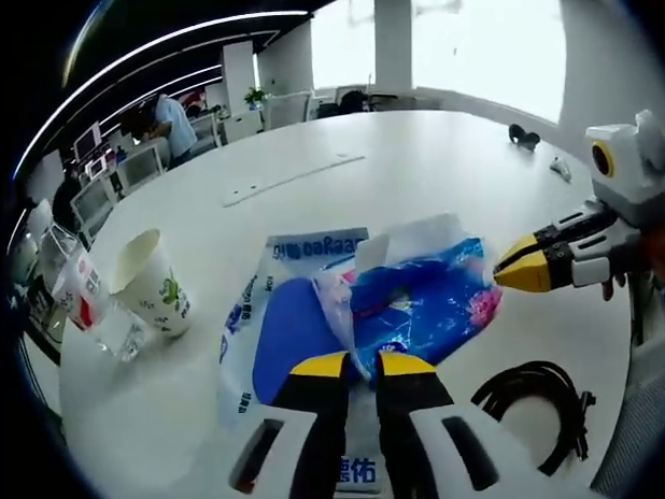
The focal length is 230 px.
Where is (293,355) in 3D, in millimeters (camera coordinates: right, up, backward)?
(-28, -72, -142)

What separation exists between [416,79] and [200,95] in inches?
193.63

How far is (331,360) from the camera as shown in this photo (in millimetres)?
103

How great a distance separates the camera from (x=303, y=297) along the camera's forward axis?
0.178 metres

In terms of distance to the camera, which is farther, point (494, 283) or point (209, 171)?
point (209, 171)

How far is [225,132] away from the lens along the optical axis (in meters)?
2.346

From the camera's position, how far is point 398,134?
600 millimetres

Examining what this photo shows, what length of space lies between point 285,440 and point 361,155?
488 millimetres

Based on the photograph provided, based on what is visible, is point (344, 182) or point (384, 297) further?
point (344, 182)

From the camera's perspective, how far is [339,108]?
2.174 meters

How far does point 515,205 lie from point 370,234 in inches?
10.29

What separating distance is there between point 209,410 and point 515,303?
273 mm

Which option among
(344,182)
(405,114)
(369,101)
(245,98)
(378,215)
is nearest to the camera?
(378,215)

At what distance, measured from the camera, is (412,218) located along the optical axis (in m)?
0.264

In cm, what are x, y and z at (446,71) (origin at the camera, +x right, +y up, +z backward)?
(113.4, 191.9, -163.6)

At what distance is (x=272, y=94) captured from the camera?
461.2cm

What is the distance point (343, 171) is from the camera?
1.285 feet

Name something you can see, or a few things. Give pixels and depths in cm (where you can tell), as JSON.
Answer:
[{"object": "blue tissue pack", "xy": [419, 302], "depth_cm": 15.2}, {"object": "clear plastic container", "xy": [80, 299]}, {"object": "flat white-and-blue packet", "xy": [273, 337], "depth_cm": 15.4}, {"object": "counter", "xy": [419, 164], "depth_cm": 40.7}]
